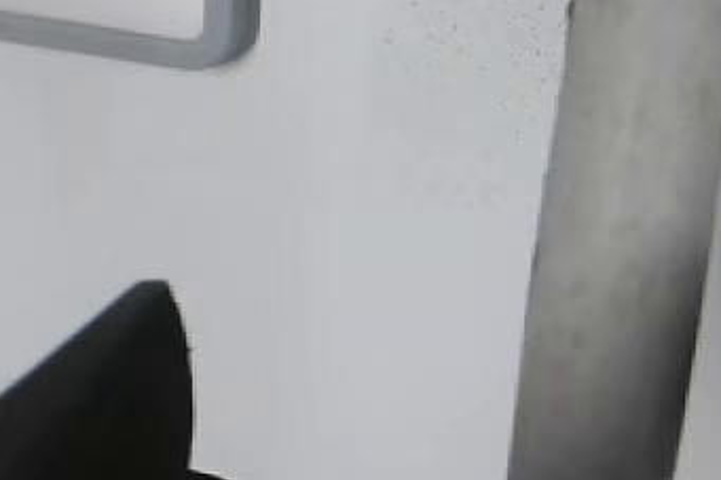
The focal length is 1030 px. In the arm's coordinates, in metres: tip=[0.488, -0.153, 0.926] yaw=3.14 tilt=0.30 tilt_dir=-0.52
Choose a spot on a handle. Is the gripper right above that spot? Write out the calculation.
Handle: pixel (633, 204)
Spot straight below the gripper: (606, 92)
Error right in the picture ~ 0.018 m
Error up in the picture ~ 0.022 m (as if seen from straight overhead; perspective puts the point's pixel below the landing spot)
Picture right, in the arm's axes = (cos(yaw), sin(yaw)) = (cos(3.14), sin(3.14)) = (-1.000, 0.002)
Picture up, in the arm's axes = (-sin(yaw), cos(yaw)) = (-0.002, -1.000)
Move = error right * picture right + error up * picture up = 0.018 * (-1.000, 0.002) + 0.022 * (-0.002, -1.000) = (-0.018, -0.022) m
Target = tip + move = (0.488, -0.153) + (-0.018, -0.022) = (0.470, -0.175) m
Distance to move = sqrt((-0.018)**2 + (-0.022)**2) = 0.028 m
Lined up (within 0.02 m)? 0.028 >= 0.02, so no
